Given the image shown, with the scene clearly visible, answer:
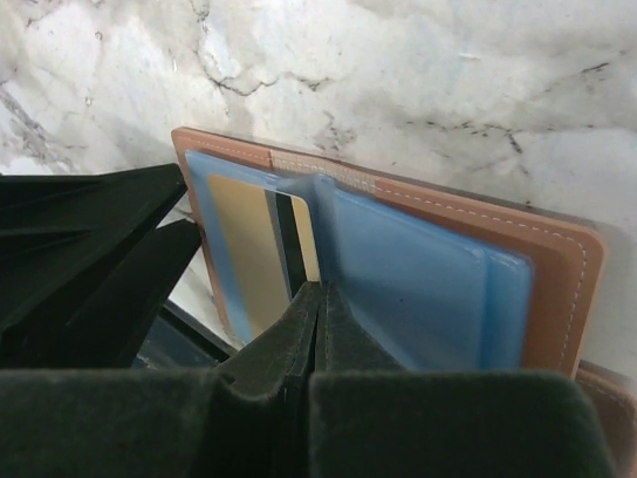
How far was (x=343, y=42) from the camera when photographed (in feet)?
0.391

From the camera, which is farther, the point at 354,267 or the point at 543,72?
the point at 354,267

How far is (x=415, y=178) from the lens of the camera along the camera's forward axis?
124 mm

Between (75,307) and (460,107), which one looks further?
(75,307)

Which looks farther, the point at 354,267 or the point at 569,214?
the point at 354,267

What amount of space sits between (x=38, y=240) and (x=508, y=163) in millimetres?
141

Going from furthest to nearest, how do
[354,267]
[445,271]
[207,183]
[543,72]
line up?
1. [207,183]
2. [354,267]
3. [445,271]
4. [543,72]

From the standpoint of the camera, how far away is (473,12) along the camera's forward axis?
94mm

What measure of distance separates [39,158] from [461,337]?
12.24 inches

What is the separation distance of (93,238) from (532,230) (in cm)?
13.2

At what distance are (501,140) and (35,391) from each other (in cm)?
9.9

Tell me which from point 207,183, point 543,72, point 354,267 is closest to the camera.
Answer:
point 543,72

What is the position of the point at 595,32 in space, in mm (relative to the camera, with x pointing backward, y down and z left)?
(-82, -39, -52)

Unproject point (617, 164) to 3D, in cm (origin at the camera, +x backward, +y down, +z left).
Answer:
(-9.0, -1.5, -6.1)

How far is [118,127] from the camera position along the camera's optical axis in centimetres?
22.2

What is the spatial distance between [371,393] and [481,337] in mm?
95

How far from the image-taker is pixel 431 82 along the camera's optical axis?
0.108 metres

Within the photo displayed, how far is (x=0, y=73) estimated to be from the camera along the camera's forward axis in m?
0.290

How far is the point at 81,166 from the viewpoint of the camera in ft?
0.906

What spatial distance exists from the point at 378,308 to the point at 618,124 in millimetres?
81

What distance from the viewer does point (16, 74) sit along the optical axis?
0.274 metres

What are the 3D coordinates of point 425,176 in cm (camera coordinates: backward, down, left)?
(-12.2, -1.7, -2.9)

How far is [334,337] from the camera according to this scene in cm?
9.4
